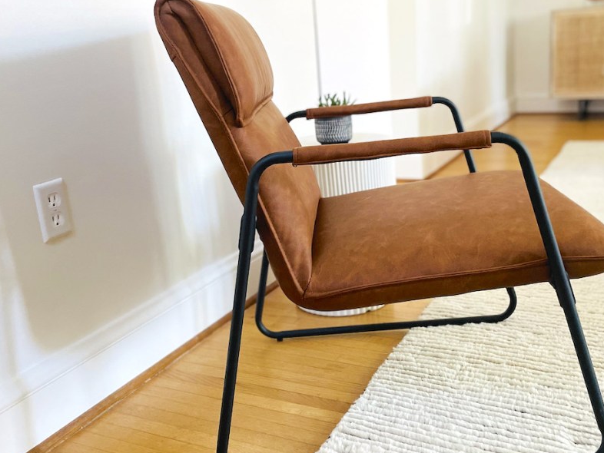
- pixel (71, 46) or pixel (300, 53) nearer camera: pixel (71, 46)
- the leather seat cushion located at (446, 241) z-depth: 1.7 metres
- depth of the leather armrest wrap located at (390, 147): 1.6 metres
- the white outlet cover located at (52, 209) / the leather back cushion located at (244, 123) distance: 0.5 metres
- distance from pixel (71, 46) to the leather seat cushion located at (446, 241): 0.9 metres
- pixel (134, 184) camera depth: 2.2 metres
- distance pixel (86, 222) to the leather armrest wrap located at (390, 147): 0.8 metres
